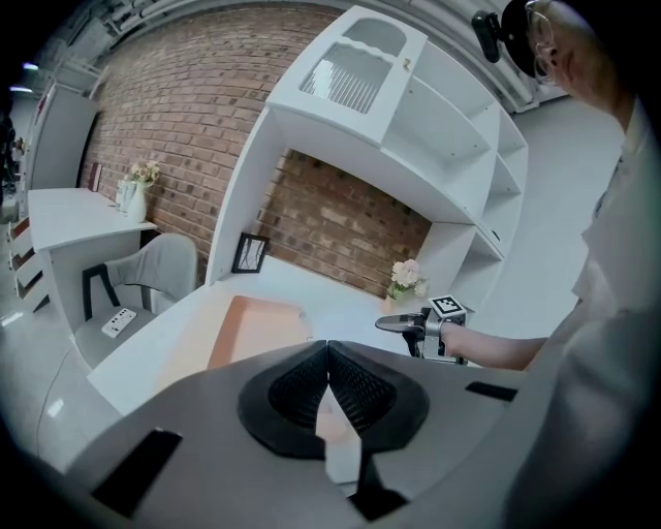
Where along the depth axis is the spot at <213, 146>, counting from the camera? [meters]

It's about 0.530 meters away.

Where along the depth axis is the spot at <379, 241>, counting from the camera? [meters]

It's about 0.716 meters away.

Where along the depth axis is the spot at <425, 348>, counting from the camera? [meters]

It's about 0.239 meters away.

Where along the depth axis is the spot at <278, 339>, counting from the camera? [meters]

It's about 0.343 meters away.

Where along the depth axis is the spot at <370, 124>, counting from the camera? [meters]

It's about 0.291 meters away.

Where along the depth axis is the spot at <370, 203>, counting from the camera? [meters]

It's about 0.665 meters away.

